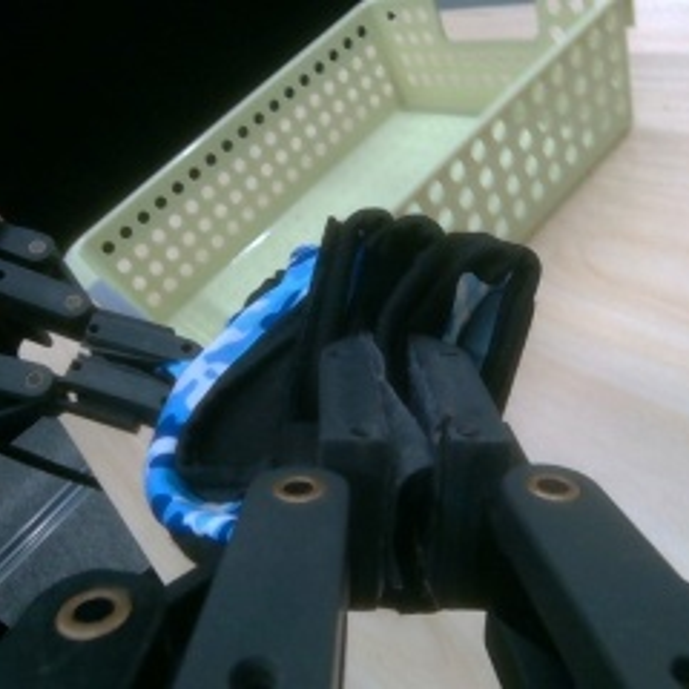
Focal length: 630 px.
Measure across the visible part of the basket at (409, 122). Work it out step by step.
Actual span ≈ 32.8 cm
Opposite edges: (83, 235), (627, 63)
Apparent span = √((627 - 83)² + (235 - 63)²) = 571 px
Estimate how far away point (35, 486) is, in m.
1.477
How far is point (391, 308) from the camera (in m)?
0.105
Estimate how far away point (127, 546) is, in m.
1.231
